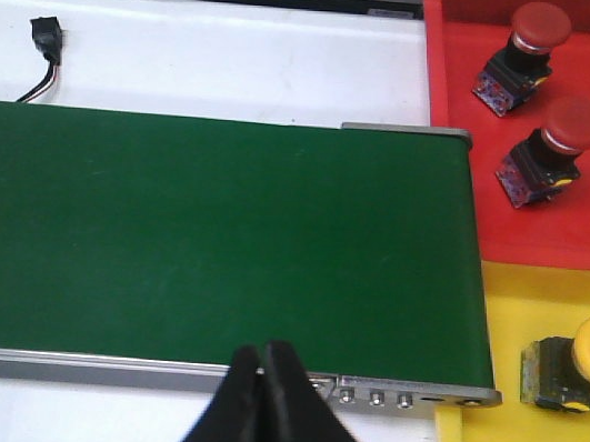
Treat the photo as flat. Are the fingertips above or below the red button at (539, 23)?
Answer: In the photo, the fingertips are below the red button at (539, 23).
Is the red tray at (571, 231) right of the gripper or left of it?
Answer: Should be right.
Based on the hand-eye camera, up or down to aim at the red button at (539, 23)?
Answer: Up in the wrist-cam view.
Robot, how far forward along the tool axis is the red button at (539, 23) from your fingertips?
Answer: About 11.3 inches.
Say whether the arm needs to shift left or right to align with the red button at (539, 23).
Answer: Easy: right.
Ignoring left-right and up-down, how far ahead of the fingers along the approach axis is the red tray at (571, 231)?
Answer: I'd say 10.2 inches.
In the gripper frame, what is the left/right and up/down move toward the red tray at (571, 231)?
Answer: The gripper should go 8.2 inches right and 2.2 inches down.
